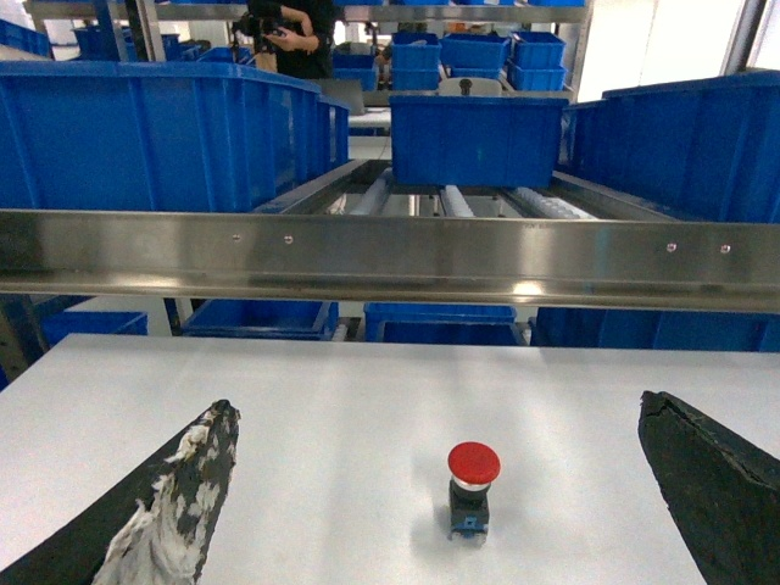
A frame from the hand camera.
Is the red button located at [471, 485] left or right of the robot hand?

right

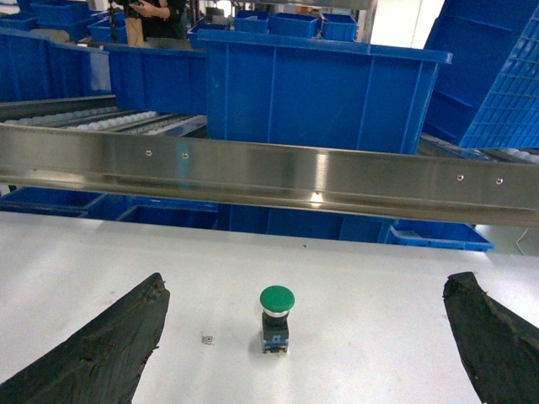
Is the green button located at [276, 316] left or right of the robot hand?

left

